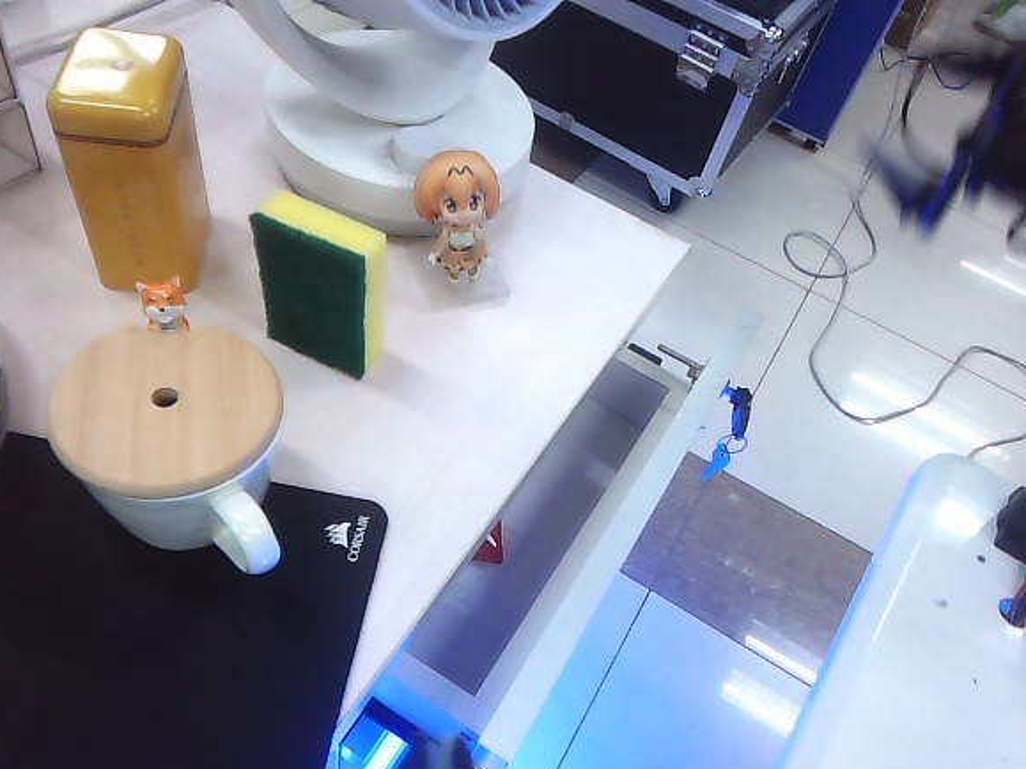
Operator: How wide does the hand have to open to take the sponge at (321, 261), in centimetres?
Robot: Close to 7.8 centimetres.
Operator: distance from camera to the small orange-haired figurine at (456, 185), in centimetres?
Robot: About 51.7 centimetres from the camera.
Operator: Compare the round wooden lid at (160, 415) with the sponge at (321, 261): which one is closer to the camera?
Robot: The nearer one is the round wooden lid.
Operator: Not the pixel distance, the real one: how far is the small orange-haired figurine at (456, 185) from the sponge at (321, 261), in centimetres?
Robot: Roughly 11.2 centimetres.
